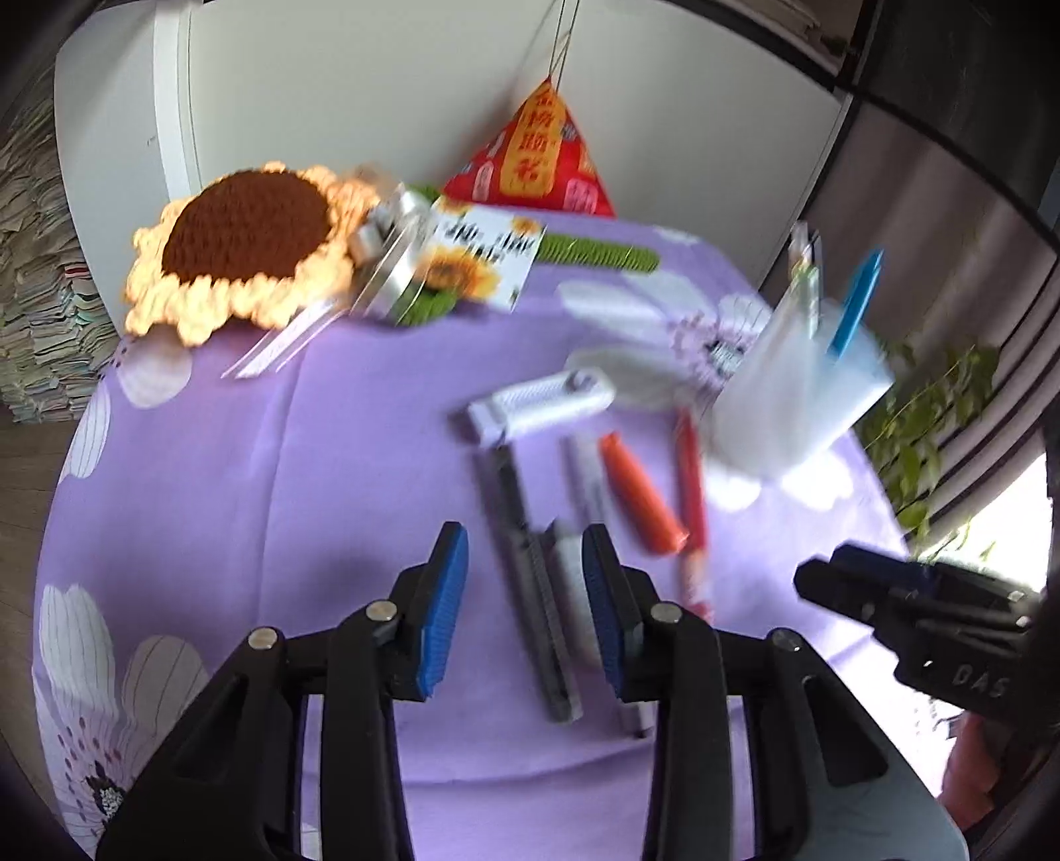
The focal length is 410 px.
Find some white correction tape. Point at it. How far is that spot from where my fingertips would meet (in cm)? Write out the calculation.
Where the fingertips would meet: pixel (531, 538), depth: about 13.1 cm
White correction tape: pixel (544, 401), depth: about 20.2 cm
Ahead = object depth - fingertip depth = 20.2 - 13.1 = 7.1 cm
Right of the fingertips: about 0.6 cm
Down from the fingertips: about -5.0 cm
Distance = sqrt(ahead^2 + right^2 + down^2) = sqrt(7.1^2 + 0.6^2 + (-5.0)^2) = 8.7 cm
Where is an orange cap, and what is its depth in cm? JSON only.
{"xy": [639, 494], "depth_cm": 18.6}
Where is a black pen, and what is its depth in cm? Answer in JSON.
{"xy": [523, 563], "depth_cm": 16.3}
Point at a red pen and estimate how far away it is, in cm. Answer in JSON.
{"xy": [689, 490], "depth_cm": 19.9}
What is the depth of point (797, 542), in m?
0.194
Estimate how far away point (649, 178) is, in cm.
53.6
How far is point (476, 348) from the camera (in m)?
0.234
